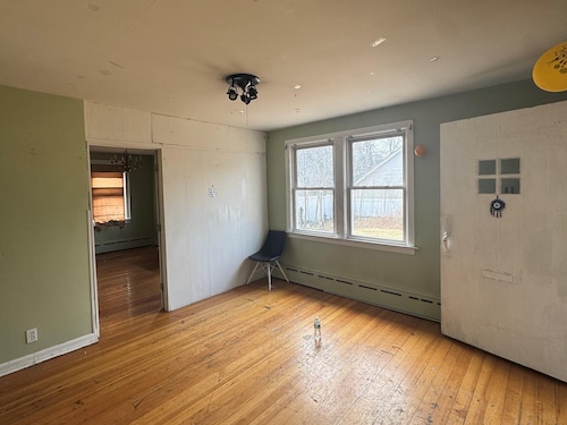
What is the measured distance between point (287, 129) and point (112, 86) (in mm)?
2559

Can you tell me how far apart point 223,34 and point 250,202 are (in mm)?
3108

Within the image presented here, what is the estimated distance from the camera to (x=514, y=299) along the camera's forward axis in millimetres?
2502

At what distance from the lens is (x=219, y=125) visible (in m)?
4.06

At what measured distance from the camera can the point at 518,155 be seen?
239 centimetres

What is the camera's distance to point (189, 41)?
5.54 ft

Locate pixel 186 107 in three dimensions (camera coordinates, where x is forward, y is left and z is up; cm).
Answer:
(315, 110, 120)

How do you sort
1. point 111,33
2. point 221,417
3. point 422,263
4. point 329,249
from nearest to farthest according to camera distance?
point 111,33 → point 221,417 → point 422,263 → point 329,249

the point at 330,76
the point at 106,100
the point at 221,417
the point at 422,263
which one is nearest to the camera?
the point at 221,417

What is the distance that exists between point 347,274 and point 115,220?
5.73 m

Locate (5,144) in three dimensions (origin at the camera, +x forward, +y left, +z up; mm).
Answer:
(2327, 2384, 587)

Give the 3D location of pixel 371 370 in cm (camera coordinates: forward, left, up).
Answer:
(250, -71, -127)

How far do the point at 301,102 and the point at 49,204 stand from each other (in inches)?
106

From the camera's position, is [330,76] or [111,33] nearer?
[111,33]

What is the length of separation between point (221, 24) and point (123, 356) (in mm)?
2874

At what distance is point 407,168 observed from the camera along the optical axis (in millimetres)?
3388

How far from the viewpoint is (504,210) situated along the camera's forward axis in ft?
8.16

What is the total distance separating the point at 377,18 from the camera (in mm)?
1540

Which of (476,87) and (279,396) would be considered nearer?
(279,396)

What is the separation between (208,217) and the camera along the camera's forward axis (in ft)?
13.2

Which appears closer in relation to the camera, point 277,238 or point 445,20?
point 445,20

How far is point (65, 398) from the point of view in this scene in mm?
2176

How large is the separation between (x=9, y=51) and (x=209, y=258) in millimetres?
2979
